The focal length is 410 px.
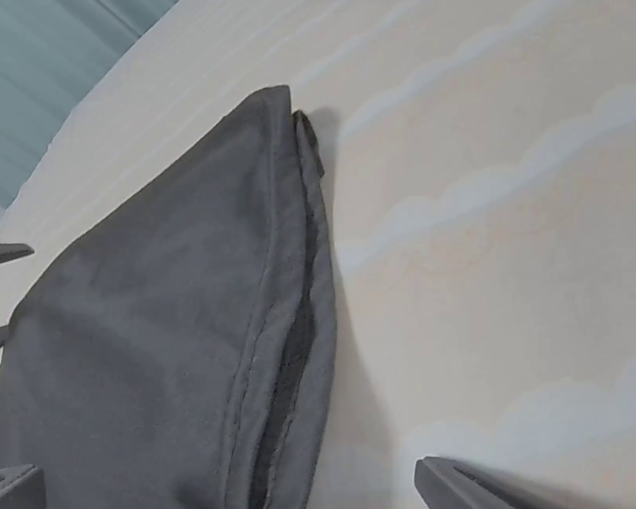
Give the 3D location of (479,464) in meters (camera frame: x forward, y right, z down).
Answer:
(0.089, 0.040, 0.048)

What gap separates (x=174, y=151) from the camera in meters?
0.328

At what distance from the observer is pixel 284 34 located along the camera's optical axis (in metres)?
0.324

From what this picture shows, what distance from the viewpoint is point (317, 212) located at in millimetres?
168

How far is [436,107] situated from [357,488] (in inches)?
5.70

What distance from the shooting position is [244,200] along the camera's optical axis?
0.184 meters

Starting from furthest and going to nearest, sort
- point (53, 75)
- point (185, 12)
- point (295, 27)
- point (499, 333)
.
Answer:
point (53, 75), point (185, 12), point (295, 27), point (499, 333)

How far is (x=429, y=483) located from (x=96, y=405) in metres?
0.155

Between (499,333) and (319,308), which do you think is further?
(319,308)

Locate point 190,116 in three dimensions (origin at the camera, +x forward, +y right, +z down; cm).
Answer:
(35.4, -11.4, -12.9)

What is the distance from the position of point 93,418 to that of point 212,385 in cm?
7.9

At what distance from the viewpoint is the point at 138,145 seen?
1.371 feet

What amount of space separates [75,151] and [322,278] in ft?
2.547

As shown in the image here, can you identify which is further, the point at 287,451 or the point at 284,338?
the point at 284,338

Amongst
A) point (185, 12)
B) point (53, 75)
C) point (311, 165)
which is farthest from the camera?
point (53, 75)

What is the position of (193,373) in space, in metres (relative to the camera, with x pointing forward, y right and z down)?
(0.144, -0.046, 0.045)

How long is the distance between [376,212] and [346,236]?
0.048ft

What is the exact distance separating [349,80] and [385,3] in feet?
0.247

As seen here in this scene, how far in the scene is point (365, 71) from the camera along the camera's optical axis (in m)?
0.217

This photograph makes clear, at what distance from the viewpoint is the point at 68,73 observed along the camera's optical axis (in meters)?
1.561

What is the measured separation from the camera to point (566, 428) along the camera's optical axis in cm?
8.3

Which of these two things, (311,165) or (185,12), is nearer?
(311,165)

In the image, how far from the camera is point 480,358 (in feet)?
0.343
